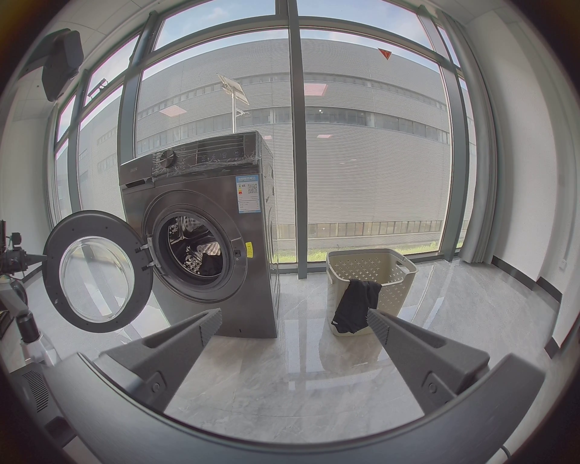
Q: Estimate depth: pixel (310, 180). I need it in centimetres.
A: 102.0 centimetres
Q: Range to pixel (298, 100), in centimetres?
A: 77.0 centimetres
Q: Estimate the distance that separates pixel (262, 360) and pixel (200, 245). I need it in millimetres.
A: 570 millimetres
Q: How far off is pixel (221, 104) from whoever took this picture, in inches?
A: 34.3 inches
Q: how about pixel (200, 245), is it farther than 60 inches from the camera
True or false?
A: False
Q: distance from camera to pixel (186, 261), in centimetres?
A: 65.0 centimetres
